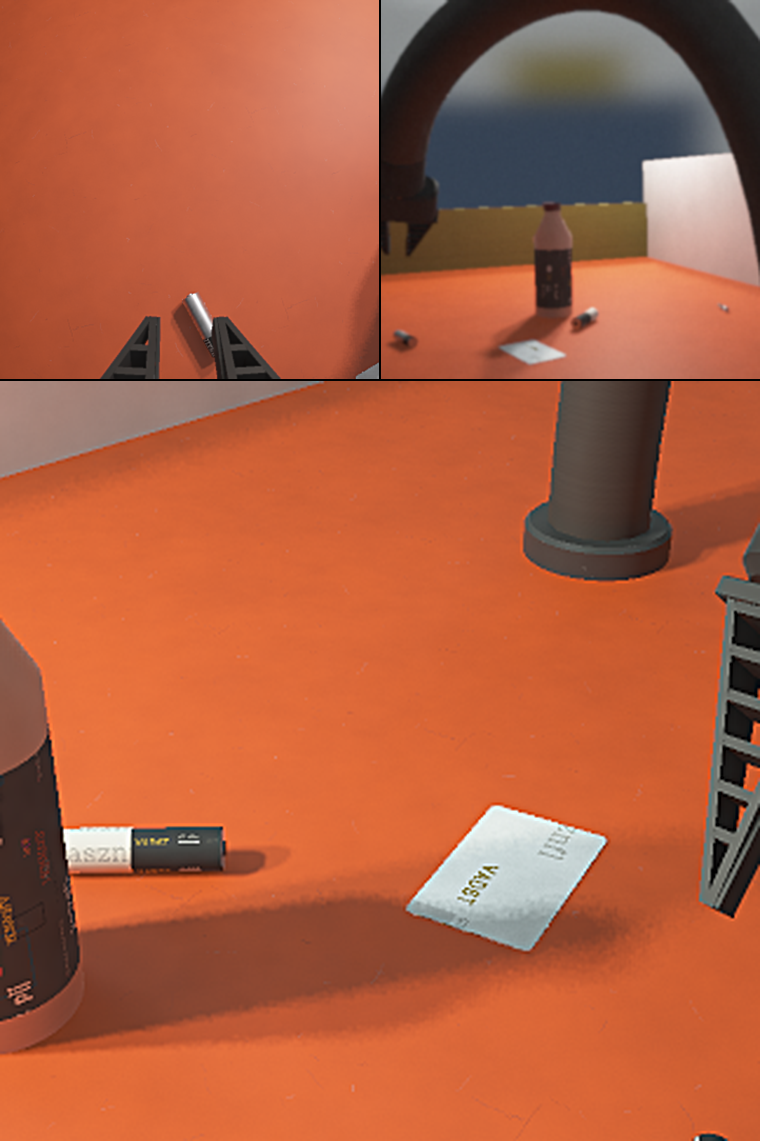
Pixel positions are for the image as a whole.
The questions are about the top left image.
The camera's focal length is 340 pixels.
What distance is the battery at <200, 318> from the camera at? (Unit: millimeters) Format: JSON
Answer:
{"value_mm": 232}
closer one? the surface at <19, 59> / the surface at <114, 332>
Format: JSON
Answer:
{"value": "surface at <114, 332>"}
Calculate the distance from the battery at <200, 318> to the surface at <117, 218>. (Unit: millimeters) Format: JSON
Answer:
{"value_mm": 106}
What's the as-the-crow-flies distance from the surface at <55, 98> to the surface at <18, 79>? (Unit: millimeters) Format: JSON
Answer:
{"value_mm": 63}
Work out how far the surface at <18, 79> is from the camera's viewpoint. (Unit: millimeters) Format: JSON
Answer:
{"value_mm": 329}
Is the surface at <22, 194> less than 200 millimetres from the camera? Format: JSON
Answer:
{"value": false}
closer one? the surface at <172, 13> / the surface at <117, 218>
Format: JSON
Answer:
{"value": "surface at <117, 218>"}
